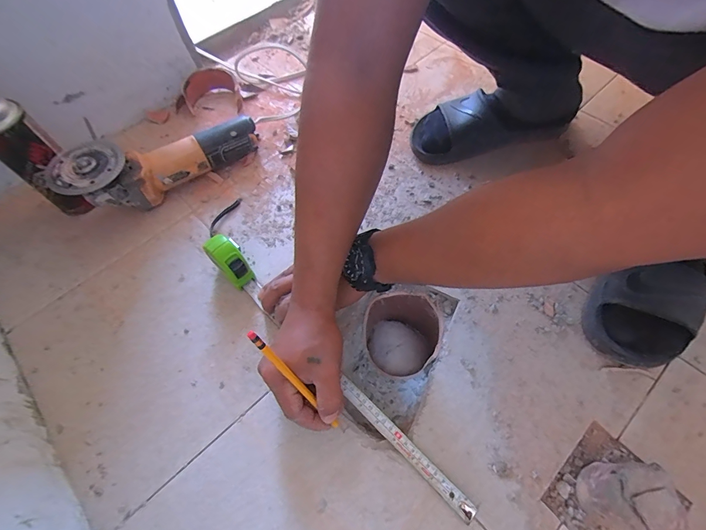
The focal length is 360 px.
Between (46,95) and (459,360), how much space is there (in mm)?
723

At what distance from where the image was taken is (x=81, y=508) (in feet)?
1.230

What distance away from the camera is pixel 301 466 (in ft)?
1.251

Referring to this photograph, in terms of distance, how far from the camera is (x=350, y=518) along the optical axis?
359 millimetres

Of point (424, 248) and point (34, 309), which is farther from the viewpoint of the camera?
point (34, 309)

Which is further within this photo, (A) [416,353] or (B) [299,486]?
(A) [416,353]

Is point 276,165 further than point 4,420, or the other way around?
point 276,165

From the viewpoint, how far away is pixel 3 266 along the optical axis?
54.0 cm

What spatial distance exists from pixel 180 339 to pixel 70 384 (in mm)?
137

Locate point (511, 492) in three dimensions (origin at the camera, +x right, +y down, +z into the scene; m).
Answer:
(0.161, 0.231, 0.365)

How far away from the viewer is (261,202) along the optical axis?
0.565 metres

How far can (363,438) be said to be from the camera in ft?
1.297

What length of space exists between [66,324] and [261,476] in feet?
1.124

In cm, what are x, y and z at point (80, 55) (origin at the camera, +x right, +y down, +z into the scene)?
(-43.2, -33.3, 57.0)

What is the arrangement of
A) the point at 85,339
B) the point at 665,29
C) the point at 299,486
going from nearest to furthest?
the point at 665,29 < the point at 299,486 < the point at 85,339

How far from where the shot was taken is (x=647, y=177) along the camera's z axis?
16.2 centimetres

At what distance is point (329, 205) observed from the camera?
1.113 feet

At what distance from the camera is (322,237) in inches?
13.71

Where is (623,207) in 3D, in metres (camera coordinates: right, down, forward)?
(0.129, -0.028, 0.171)

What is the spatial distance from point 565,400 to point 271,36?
34.51 inches

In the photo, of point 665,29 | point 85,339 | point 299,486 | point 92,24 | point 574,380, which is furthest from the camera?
point 92,24

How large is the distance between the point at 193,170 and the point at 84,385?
327mm

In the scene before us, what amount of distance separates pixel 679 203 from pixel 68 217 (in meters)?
0.730
